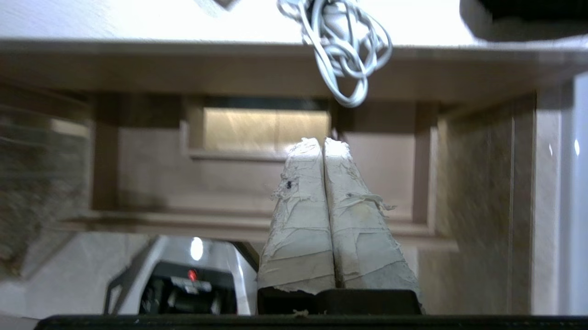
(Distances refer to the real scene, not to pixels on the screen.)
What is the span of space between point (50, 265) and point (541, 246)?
157.1 centimetres

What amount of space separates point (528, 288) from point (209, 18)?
74.5 cm

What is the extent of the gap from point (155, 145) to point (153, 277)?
1.366 ft

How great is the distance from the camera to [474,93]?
592mm

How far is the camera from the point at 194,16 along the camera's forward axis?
1.207ft

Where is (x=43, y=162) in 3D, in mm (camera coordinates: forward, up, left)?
(795, 11, 680)

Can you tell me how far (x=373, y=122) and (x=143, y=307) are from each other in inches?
36.28

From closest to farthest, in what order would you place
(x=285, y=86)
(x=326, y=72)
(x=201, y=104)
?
(x=326, y=72) < (x=285, y=86) < (x=201, y=104)

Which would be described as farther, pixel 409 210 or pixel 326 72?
pixel 409 210

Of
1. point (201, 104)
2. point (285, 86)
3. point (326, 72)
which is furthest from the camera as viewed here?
point (201, 104)

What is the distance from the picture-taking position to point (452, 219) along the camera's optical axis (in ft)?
2.933

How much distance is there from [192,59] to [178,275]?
29.12 inches

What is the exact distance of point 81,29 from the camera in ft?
1.231

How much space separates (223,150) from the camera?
3.078 ft

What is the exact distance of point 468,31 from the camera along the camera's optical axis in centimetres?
35.4

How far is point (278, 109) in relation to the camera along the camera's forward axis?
3.030 ft

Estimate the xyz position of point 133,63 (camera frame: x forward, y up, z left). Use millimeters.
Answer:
(457, 160, 251)

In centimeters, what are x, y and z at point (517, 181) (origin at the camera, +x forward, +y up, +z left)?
(63.0, -3.1, -46.8)

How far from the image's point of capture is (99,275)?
3.857 feet

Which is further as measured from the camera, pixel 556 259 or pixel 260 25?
pixel 556 259

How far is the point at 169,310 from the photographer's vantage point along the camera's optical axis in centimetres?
93.5

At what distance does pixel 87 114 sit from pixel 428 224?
102.4cm

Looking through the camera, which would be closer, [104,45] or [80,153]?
[104,45]
